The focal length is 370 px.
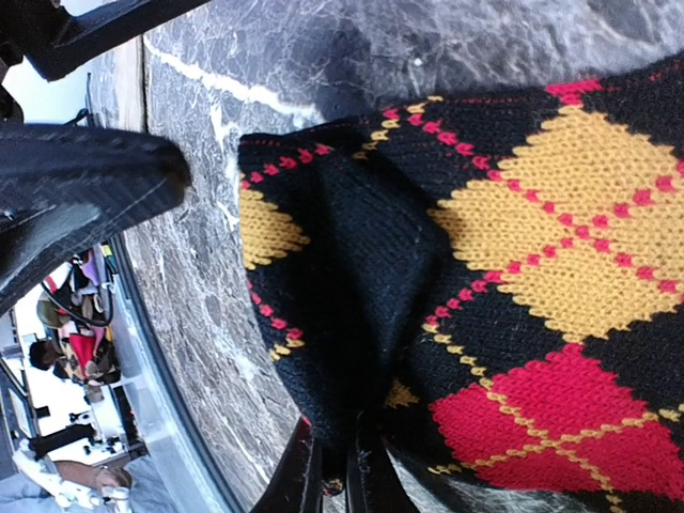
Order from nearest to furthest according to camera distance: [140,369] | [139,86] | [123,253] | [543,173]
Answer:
[543,173], [139,86], [123,253], [140,369]

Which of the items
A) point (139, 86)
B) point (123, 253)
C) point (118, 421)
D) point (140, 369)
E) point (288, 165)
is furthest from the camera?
point (118, 421)

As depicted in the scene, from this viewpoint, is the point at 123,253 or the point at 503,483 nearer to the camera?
the point at 503,483

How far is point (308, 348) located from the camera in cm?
7.0

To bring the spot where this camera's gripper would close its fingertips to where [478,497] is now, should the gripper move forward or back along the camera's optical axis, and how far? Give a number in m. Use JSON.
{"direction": "back", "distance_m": 0.023}

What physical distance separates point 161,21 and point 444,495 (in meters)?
0.14

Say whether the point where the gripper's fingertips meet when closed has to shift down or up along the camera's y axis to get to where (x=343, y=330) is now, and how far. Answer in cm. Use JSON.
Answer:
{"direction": "up", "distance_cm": 3.7}

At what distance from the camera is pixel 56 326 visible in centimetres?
54.1

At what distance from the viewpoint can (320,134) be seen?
0.07 metres

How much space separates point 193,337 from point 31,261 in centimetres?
14.0

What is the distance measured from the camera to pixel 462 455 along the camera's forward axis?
0.222 ft

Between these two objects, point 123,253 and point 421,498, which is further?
point 123,253

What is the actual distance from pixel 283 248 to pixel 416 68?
0.04m

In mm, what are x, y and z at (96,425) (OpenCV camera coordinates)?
(-656, 471, 799)

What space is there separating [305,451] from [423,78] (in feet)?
0.26

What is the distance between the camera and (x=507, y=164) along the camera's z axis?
0.169 ft

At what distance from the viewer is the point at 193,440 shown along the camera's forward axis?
257 mm

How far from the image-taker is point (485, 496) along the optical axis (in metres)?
0.07

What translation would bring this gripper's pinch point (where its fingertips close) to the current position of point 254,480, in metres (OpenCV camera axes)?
(-0.044, 0.074, 0.083)

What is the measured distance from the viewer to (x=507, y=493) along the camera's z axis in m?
0.06

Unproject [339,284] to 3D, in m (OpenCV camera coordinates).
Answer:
(0.001, 0.006, 0.074)

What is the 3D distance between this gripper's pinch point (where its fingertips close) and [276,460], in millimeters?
73

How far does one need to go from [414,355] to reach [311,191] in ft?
0.13

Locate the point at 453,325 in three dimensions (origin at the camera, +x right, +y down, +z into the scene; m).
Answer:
(0.022, 0.013, 0.064)

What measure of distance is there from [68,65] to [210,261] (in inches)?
3.88

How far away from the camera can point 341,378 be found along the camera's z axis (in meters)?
0.07
